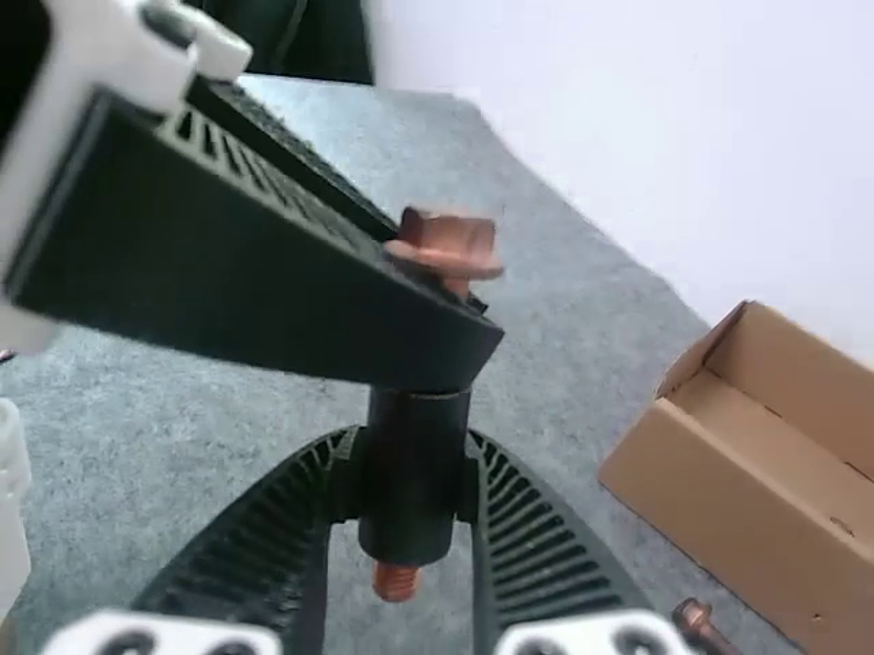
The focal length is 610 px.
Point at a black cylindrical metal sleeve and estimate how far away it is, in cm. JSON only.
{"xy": [411, 444], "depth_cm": 11.6}
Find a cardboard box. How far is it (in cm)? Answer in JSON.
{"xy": [735, 511], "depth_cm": 30.0}
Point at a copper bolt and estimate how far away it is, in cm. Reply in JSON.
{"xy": [396, 583], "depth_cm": 13.0}
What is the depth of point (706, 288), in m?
0.539
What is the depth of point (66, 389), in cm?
28.7
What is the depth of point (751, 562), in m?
0.304
